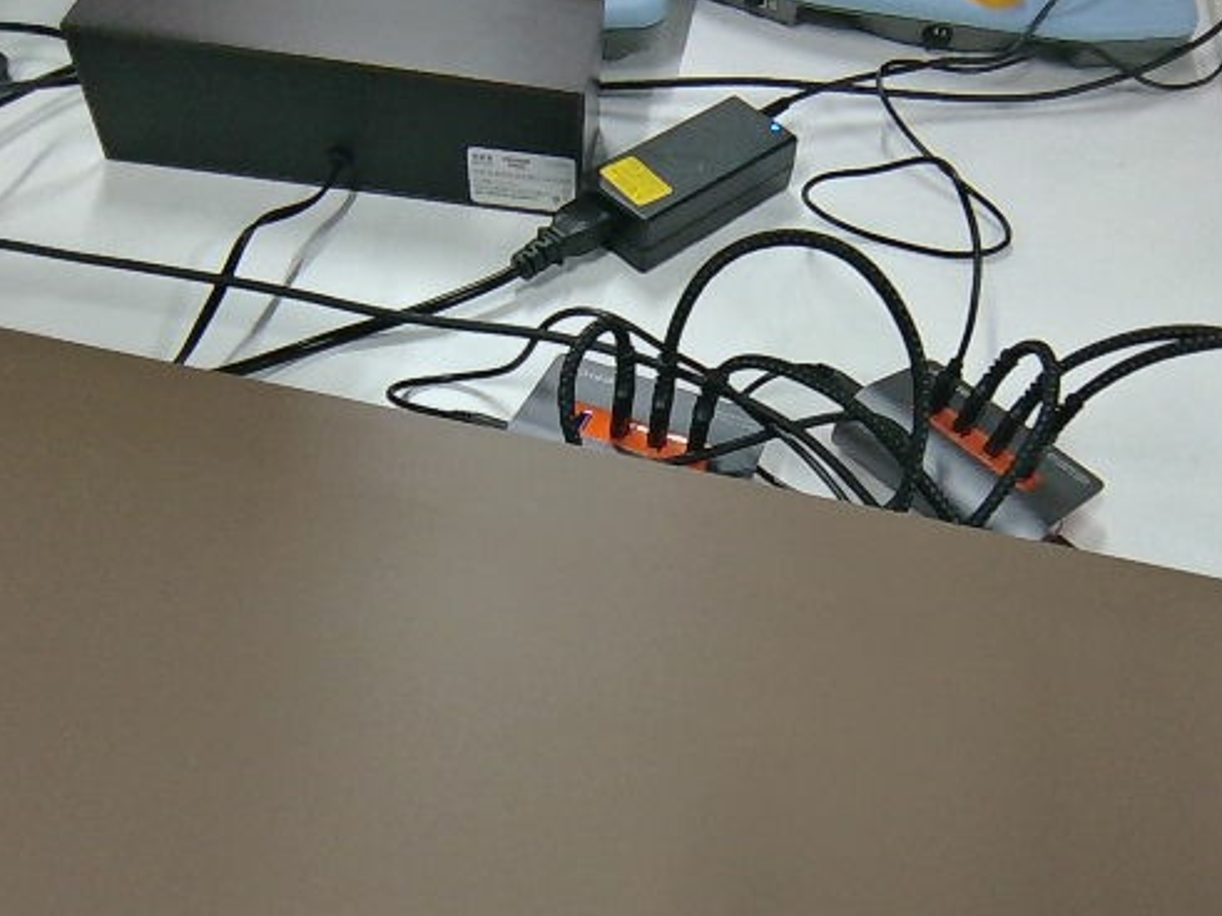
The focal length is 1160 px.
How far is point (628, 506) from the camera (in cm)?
36.4
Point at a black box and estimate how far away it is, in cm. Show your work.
Pixel: (220, 65)
Edge pixels: (68, 42), (592, 106)
Apparent span = sqrt((592 - 68)^2 + (106 - 42)^2) = 528 px
True span ≈ 21.7 cm
Depth = focal length * true span / apparent span = 1160 * 21.7 / 528 = 47.7 cm
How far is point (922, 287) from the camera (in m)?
0.544
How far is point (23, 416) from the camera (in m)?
0.356
